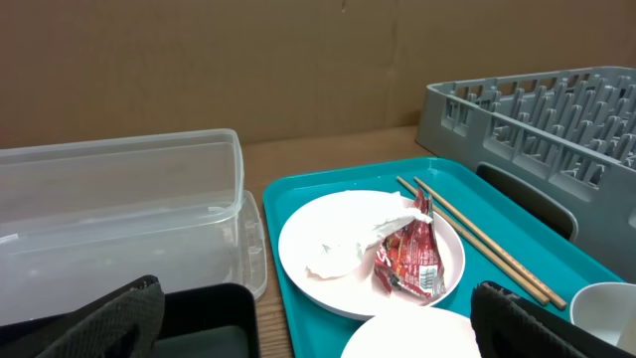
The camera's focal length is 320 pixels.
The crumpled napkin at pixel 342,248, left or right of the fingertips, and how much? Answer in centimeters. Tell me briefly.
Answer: Maybe 2 cm right.
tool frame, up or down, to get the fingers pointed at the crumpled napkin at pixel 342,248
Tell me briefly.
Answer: Shift down.
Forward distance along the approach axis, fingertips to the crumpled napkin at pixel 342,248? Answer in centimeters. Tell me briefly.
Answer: About 16 cm, forward only.
